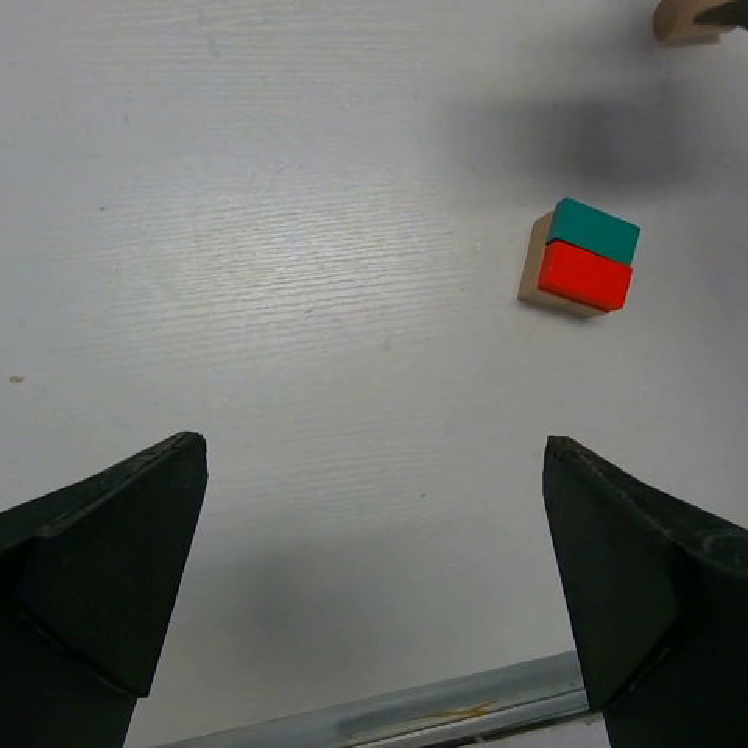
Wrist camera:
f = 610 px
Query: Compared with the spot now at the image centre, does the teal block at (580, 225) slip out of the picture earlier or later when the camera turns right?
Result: later
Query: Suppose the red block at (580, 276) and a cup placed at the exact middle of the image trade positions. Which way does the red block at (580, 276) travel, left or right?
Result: left
